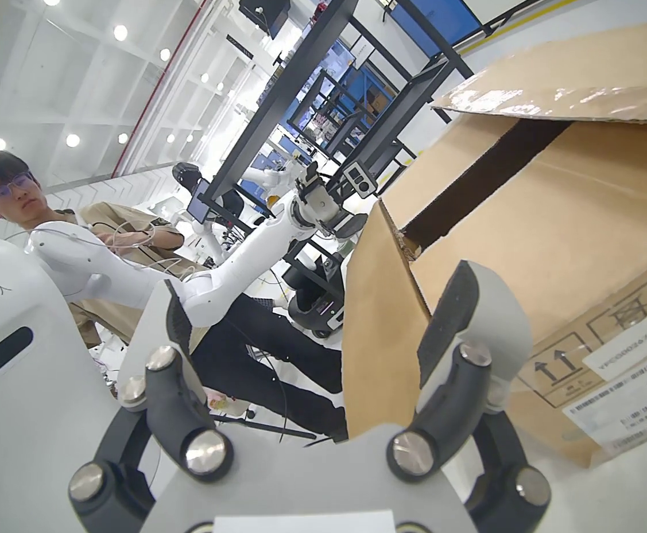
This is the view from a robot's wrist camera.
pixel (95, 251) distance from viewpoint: 50.3 centimeters
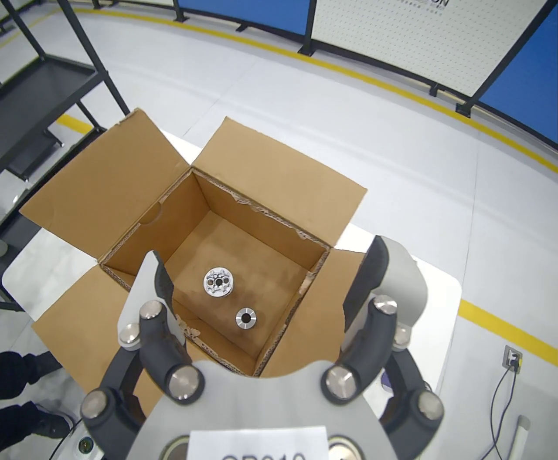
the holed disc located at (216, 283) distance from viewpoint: 41.5 centimeters
